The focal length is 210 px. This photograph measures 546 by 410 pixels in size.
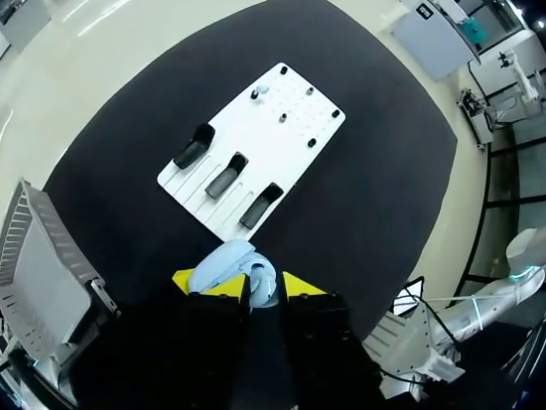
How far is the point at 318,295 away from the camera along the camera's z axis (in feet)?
0.292

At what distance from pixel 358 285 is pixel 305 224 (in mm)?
152

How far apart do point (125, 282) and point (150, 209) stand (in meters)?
0.122

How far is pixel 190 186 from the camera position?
275mm

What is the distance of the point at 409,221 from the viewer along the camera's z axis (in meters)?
0.364

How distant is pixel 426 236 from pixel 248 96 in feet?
1.516

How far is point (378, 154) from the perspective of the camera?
0.356m

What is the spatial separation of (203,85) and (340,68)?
280 millimetres

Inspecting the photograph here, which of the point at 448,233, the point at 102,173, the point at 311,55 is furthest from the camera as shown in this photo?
the point at 448,233

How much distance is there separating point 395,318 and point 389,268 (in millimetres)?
286

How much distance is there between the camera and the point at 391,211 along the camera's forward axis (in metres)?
0.353

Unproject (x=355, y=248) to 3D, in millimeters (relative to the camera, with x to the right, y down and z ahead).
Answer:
(139, 74, 329)

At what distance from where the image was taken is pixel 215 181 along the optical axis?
263 mm

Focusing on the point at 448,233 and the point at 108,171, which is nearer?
the point at 108,171

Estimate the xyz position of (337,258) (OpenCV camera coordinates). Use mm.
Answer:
(103, 86, 320)

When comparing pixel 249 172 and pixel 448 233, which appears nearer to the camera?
pixel 249 172

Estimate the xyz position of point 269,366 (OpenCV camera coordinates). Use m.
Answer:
(-0.005, 0.278, 0.282)

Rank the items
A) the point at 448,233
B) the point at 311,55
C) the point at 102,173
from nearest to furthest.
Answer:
the point at 102,173 → the point at 311,55 → the point at 448,233

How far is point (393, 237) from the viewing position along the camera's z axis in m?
0.351

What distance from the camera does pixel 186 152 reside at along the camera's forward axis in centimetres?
25.4

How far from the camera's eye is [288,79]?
324 mm

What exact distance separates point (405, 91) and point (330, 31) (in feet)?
0.807
